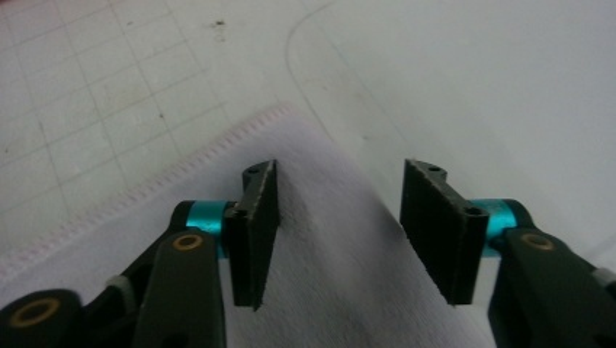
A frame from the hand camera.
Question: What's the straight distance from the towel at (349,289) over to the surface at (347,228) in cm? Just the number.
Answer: 2.1

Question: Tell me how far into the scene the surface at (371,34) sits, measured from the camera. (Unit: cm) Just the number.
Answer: 14.3

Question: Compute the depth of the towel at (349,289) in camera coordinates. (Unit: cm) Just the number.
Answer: 11.0

